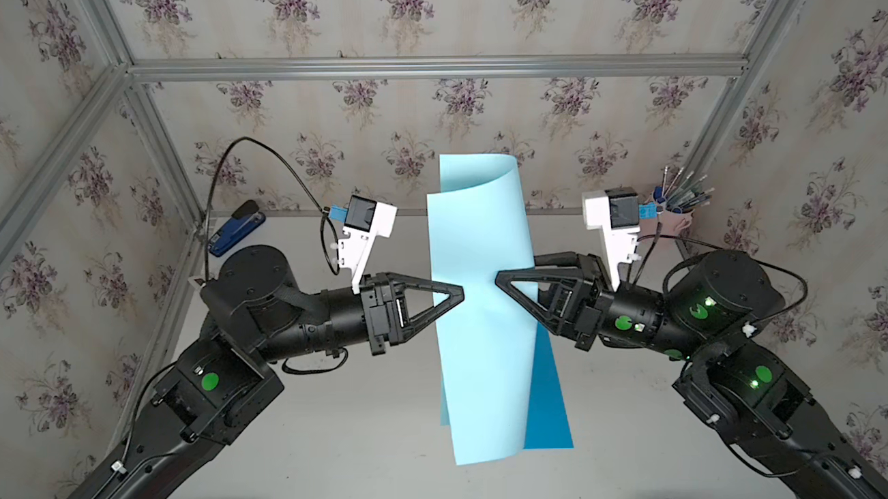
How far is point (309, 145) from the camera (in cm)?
112.9
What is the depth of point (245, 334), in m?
0.412
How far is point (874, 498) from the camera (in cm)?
40.3
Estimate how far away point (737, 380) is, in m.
0.439
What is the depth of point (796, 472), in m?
0.426
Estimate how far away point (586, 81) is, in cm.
102.8
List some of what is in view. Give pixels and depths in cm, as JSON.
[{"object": "dark blue paper sheet", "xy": [548, 423], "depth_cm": 89.4}, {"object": "pens in cup", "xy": [680, 193], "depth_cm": 113.1}, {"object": "blue black stapler", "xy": [247, 218], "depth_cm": 116.9}]
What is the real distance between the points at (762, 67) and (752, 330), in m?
0.805
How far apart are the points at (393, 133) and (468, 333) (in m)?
0.718
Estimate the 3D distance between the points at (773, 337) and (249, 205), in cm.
112.3
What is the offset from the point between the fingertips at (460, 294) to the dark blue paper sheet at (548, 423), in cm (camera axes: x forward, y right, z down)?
39.1, 18.7, 25.9
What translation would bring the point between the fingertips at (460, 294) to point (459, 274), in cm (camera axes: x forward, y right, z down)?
0.0, -0.1, -2.0
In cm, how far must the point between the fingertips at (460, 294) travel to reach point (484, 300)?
2.5
